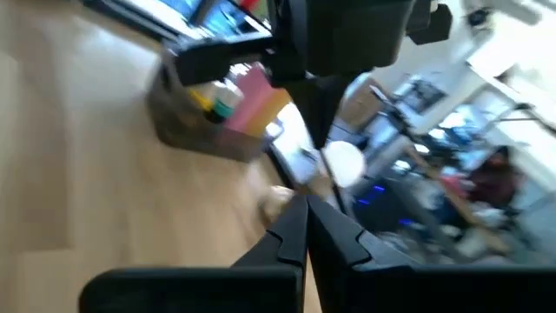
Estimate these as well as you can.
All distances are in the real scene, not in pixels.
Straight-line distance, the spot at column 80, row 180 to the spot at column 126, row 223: 5.7cm.
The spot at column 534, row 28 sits 366.1cm from the camera.
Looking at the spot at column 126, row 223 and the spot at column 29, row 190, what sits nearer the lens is the spot at column 29, row 190.
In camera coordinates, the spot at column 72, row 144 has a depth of 27.3cm.
